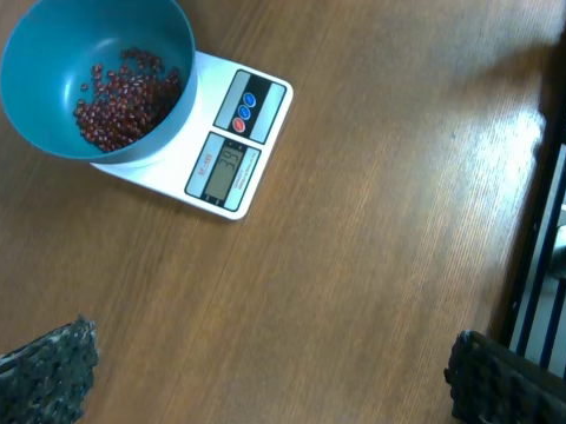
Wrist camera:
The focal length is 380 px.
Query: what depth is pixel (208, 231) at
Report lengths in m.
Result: ~0.382 meters
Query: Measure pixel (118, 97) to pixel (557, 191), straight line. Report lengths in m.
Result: ~0.426 meters
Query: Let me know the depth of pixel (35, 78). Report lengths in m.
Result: ~0.345 meters
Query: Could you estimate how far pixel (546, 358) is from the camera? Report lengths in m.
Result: ~0.324 meters
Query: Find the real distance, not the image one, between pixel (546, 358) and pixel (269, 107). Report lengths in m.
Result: ~0.338 meters
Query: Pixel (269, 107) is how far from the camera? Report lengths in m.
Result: ~0.388 meters
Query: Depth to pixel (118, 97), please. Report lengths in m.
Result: ~0.373 meters
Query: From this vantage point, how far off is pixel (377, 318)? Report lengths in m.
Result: ~0.355 meters
